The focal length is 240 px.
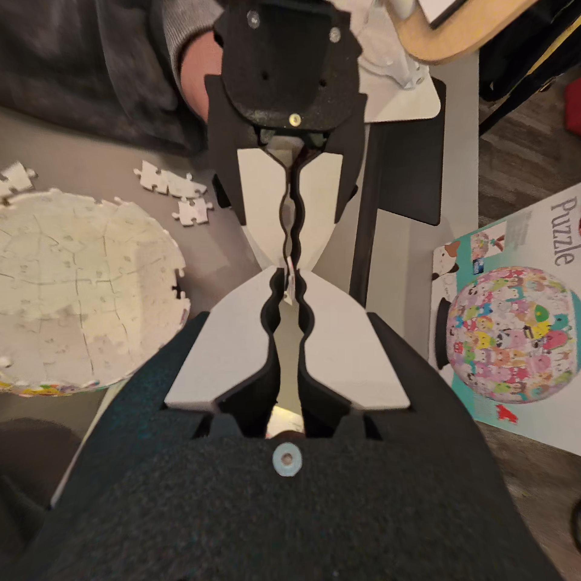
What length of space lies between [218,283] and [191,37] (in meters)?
0.190

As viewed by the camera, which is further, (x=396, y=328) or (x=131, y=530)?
(x=396, y=328)

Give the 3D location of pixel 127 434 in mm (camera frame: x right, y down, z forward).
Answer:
(-37, 33, 56)

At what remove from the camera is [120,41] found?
19.1 centimetres

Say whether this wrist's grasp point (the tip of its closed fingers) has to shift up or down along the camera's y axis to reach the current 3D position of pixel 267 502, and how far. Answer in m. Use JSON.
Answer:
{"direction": "down", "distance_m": 0.048}

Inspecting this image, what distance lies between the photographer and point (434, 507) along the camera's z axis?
4.3 cm

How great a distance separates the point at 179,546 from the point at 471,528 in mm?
48

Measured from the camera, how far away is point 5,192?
0.722ft

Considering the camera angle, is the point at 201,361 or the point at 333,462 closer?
the point at 333,462

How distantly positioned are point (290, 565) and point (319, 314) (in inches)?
2.59

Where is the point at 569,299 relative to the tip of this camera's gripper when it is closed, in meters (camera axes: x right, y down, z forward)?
(0.202, 0.017, 0.033)

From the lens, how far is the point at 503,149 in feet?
4.590

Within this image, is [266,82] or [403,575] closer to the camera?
[403,575]

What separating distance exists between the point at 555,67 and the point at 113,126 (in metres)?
1.000

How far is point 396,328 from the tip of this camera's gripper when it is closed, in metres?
0.201

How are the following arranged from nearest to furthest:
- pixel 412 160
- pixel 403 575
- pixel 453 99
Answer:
pixel 403 575, pixel 412 160, pixel 453 99

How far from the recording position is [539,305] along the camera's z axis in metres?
0.193

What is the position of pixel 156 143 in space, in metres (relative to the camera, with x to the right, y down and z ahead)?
(-0.144, -0.158, 0.263)

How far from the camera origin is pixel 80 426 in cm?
20.4

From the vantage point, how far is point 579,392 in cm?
16.1

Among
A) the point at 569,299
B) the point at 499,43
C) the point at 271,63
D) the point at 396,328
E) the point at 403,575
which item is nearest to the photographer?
the point at 403,575

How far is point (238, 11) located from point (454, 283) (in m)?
0.293

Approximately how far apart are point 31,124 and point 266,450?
36.9 centimetres

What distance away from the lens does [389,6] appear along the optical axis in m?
0.217

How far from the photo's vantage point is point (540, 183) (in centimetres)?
141.4

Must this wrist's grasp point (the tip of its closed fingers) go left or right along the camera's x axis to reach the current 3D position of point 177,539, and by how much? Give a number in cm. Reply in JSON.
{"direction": "left", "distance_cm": 1.8}

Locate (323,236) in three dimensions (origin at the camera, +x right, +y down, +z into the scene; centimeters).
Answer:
(2.2, -3.6, 16.1)
